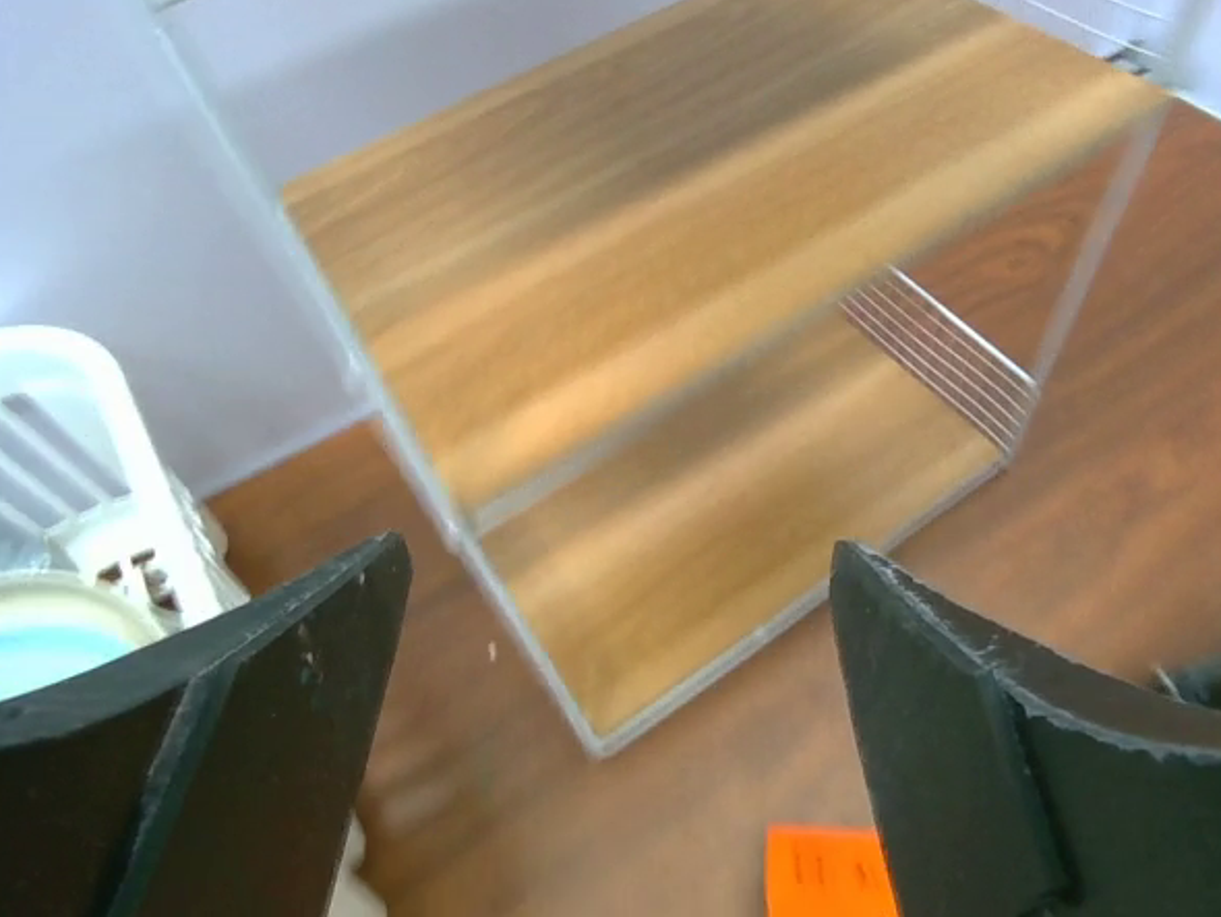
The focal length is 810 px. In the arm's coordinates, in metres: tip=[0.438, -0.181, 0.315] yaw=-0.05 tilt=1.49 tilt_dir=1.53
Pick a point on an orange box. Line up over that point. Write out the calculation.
Orange box: at (824, 870)
Going straight down, the gripper lands at: (717, 850)
Offset right in the image ≈ 0.049 m
Offset up in the image ≈ -0.014 m
Image right, in the arm's axes = (cos(yaw), sin(yaw)) = (cos(-0.05), sin(-0.05)) = (0.999, -0.050)
Image up, in the arm's axes = (-sin(yaw), cos(yaw)) = (0.050, 0.999)
Move = offset right * image right + offset up * image up = 0.049 * (0.999, -0.050) + (-0.014) * (0.050, 0.999) = (0.048, -0.016) m
Goal = tip + move = (0.438, -0.181) + (0.048, -0.016) = (0.486, -0.197) m
Distance to move = sqrt(0.048^2 + (-0.016)^2) = 0.051 m
Lined up to begin with (within 0.02 m)? 0.051 >= 0.02, so no
